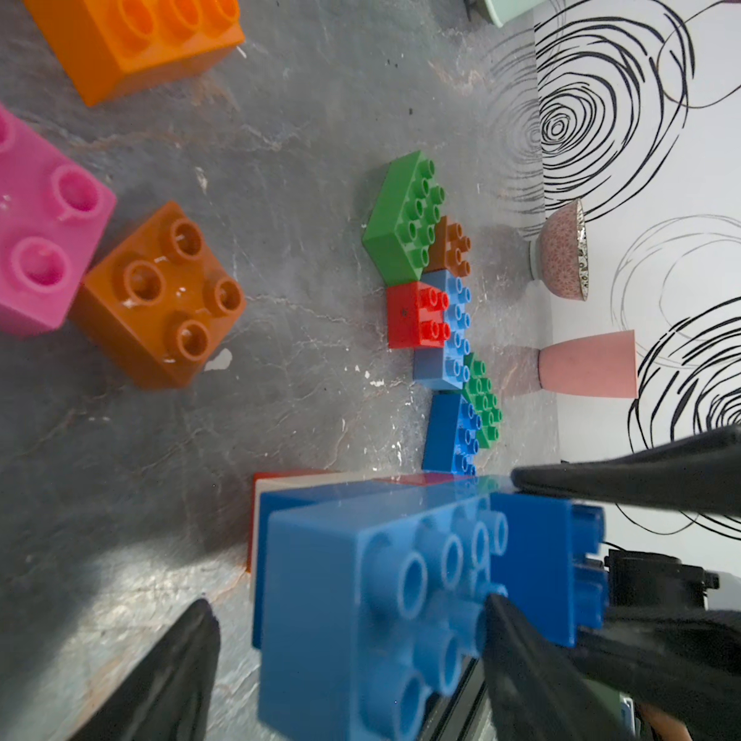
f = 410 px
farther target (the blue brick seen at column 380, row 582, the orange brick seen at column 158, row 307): the orange brick
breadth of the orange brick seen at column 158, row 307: 0.035 m
